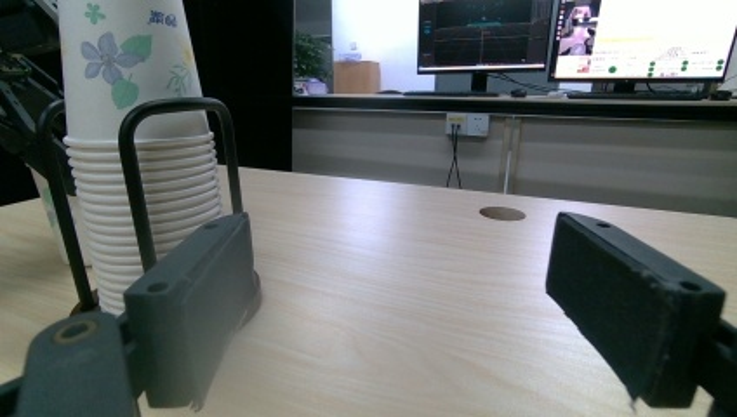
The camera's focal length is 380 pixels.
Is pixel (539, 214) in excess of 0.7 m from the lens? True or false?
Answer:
False
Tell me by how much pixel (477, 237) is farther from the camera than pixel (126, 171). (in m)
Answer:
About 0.186 m
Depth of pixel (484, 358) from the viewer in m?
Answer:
About 0.196 m
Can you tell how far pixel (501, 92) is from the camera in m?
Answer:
About 1.635 m
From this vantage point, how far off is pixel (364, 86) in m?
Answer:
About 3.506 m
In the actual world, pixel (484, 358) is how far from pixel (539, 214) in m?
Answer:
About 0.262 m
